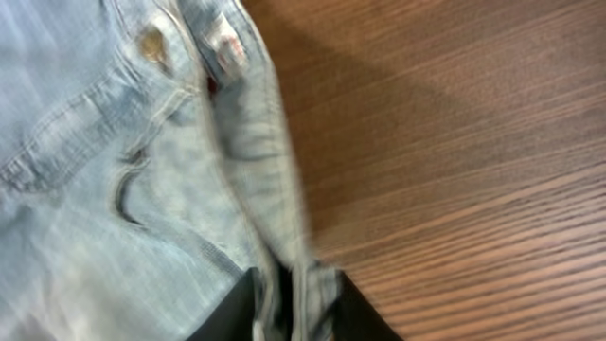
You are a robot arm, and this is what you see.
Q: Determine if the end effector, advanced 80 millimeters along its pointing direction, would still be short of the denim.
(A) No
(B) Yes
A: B
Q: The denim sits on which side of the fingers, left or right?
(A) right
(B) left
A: B
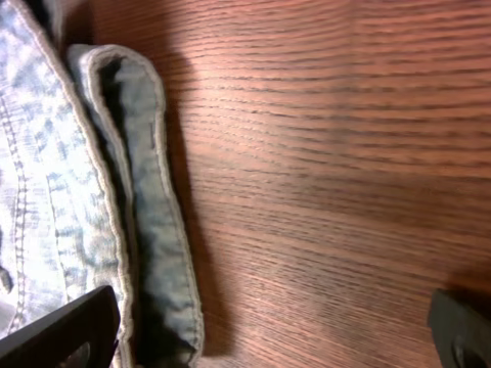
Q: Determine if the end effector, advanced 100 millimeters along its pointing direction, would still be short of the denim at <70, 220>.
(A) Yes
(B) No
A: B
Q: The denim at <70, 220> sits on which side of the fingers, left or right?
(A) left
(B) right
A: A
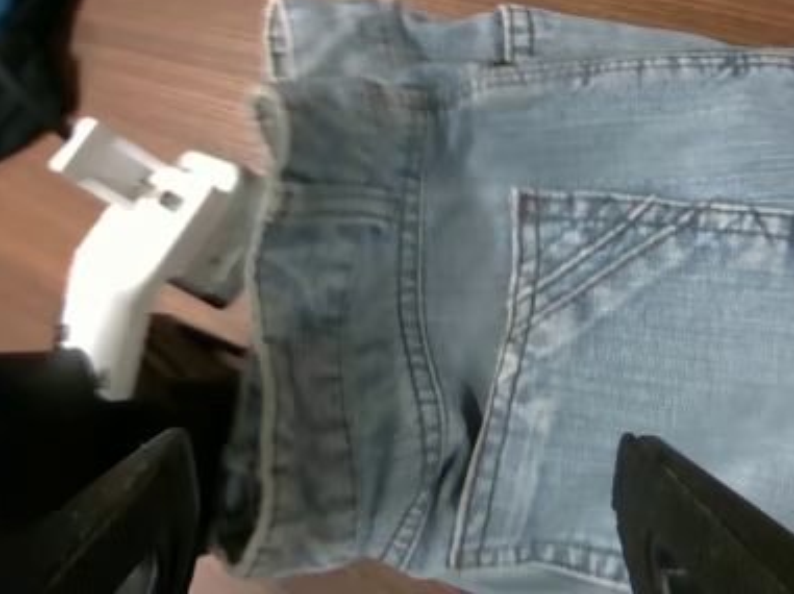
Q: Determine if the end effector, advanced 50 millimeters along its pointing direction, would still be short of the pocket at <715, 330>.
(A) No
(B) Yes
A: B
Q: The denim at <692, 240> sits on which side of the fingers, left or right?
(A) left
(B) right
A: B
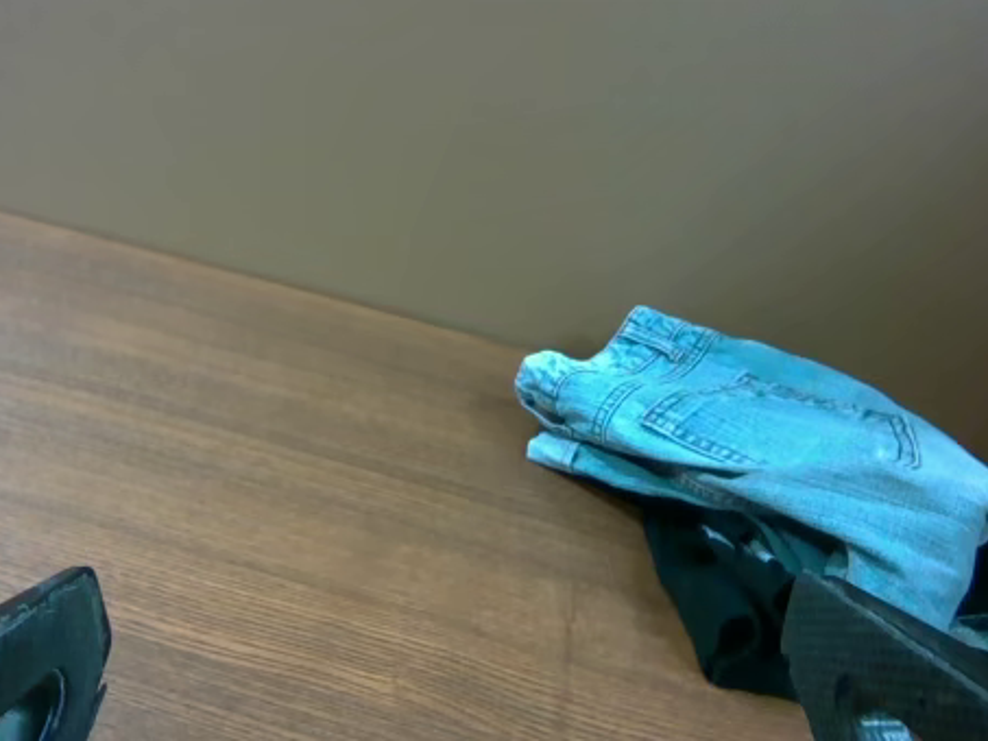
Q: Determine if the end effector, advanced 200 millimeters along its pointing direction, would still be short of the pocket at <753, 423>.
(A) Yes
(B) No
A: A
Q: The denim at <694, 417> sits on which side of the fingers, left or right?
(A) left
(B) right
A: B
